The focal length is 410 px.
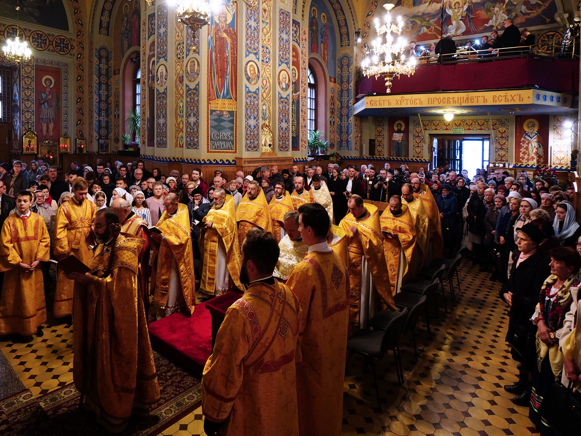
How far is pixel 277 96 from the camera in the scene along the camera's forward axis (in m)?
12.4

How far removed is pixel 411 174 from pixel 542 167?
26.9ft

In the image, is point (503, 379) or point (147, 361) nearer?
point (147, 361)

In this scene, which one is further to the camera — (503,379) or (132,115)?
(132,115)

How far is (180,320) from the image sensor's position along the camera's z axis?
5.27m

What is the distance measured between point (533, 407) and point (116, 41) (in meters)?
18.3

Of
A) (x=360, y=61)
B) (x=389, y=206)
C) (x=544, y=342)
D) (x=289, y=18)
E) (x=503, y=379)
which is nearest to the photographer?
(x=544, y=342)

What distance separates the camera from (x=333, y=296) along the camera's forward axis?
9.22ft

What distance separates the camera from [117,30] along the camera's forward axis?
16515 mm

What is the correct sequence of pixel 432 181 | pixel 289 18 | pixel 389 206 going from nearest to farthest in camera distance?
1. pixel 389 206
2. pixel 432 181
3. pixel 289 18

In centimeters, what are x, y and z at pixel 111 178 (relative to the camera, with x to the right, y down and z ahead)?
(-502, -112, 1112)

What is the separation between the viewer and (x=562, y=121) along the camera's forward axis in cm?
1680

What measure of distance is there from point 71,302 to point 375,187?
8.34m

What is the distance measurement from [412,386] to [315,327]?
7.41 ft

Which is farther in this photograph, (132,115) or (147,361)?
(132,115)

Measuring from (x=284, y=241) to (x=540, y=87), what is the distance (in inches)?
556

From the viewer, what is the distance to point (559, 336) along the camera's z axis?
3166mm

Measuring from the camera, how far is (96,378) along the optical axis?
3.26 m

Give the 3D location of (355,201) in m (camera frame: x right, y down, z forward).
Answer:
(0.80, -0.21, 5.16)

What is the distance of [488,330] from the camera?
5.82 m

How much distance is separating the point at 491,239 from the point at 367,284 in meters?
4.32

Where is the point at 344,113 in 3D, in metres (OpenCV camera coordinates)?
(2.54, -5.01, 19.54)

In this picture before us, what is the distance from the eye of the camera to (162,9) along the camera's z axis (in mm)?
11181
